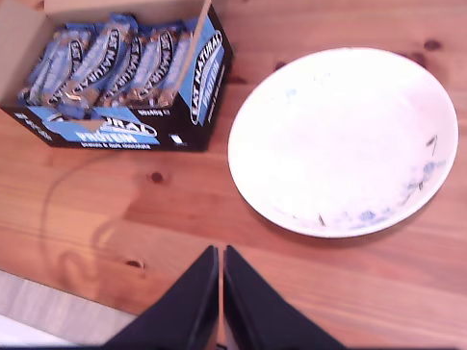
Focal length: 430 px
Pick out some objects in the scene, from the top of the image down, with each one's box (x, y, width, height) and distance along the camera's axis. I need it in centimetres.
- blue protein bar: [148, 31, 46, 78]; 45.1 cm
- blue protein bar: [96, 35, 52, 72]; 48.0 cm
- white plate: [228, 48, 230, 190]; 40.9 cm

